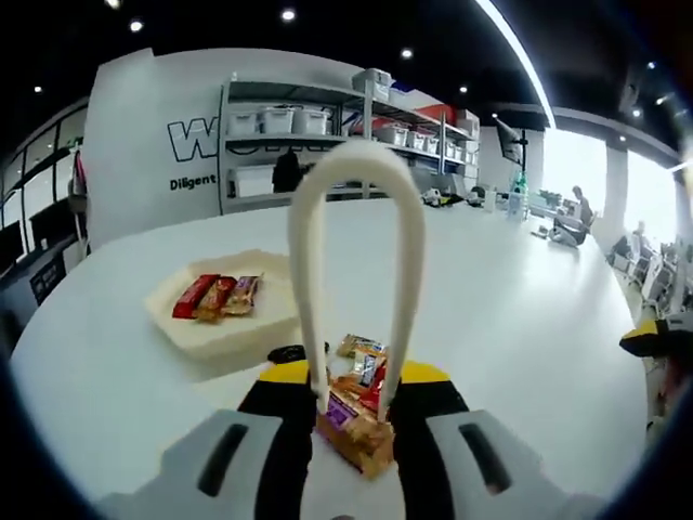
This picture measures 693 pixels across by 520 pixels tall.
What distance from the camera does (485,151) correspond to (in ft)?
14.078

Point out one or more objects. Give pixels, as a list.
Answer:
- tray (233,329)
- tong (408,249)

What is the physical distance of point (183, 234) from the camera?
55.0 centimetres

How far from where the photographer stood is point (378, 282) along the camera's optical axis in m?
0.312

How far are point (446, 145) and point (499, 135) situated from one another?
193.1 cm

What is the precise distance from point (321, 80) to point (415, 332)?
3094mm

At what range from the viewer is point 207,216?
2040 millimetres

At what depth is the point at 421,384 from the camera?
0.255 ft

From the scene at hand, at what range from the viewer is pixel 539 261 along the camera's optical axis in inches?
15.76

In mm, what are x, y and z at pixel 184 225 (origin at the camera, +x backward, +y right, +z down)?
(-658, -603, -125)

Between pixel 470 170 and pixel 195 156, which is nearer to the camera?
pixel 195 156

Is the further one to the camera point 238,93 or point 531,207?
point 531,207

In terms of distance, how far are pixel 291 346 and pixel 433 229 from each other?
0.553 m

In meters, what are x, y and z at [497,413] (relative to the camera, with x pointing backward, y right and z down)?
(-0.114, 0.108, 0.112)

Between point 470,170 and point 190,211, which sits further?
point 470,170

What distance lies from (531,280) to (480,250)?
0.501ft

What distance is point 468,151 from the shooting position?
3499 millimetres

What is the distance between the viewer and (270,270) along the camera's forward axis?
0.995 ft
